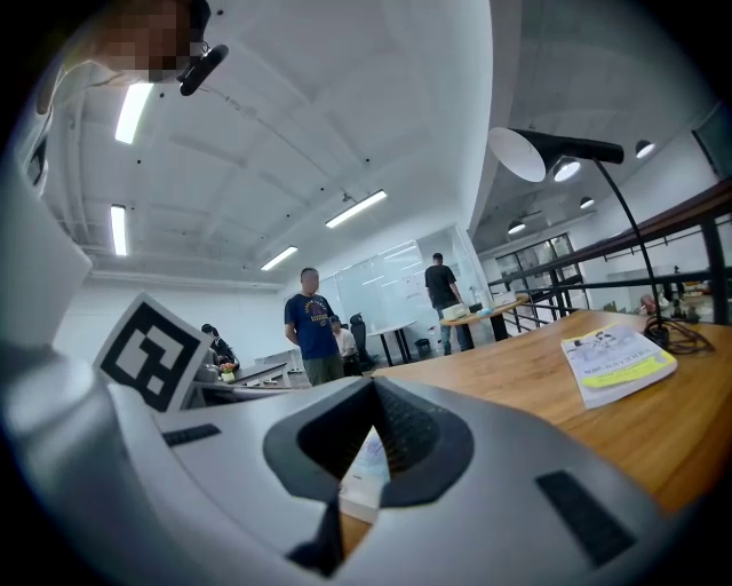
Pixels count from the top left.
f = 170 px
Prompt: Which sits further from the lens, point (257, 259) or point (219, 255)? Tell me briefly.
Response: My answer is point (257, 259).

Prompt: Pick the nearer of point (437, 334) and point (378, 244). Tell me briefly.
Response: Point (437, 334) is closer.

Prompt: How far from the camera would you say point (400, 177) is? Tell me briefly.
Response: Close to 10.4ft.

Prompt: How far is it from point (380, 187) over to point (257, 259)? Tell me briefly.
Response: 13.4ft or so.

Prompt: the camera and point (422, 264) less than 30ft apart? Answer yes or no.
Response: Yes.

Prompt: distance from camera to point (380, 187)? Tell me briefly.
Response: Looks like 10.9ft.

